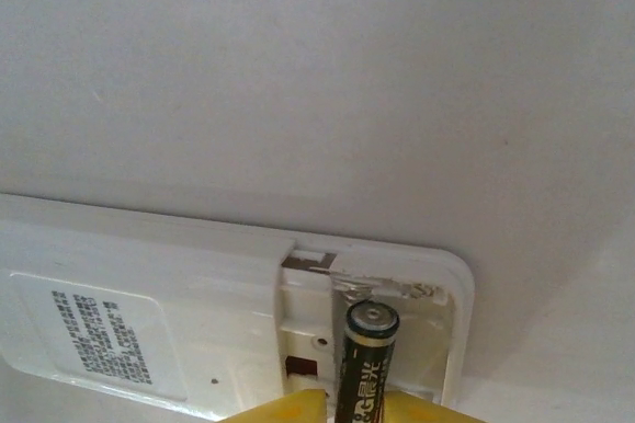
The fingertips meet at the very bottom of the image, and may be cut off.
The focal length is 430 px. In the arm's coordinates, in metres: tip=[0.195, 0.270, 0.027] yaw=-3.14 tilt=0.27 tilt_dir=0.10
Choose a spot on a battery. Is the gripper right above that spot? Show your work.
Battery: at (371, 321)
Spot straight below the gripper: (355, 410)
Error right in the image ≈ 0.003 m
Error up in the image ≈ 0.026 m
Image right, in the arm's axes = (cos(yaw), sin(yaw)) = (cos(-3.14), sin(-3.14)) = (-1.000, -0.002)
Image up, in the arm's axes = (-sin(yaw), cos(yaw)) = (0.002, -1.000)
Move = error right × image right + error up × image up = 0.003 × (-1.000, -0.002) + 0.026 × (0.002, -1.000) = (-0.003, -0.026) m
Target = tip + move = (0.195, 0.270) + (-0.003, -0.026) = (0.192, 0.244) m
Distance to move = √((-0.003)² + (-0.026)²) = 0.026 m
Lined up (within 0.02 m)? 0.026 ≥ 0.02, so no
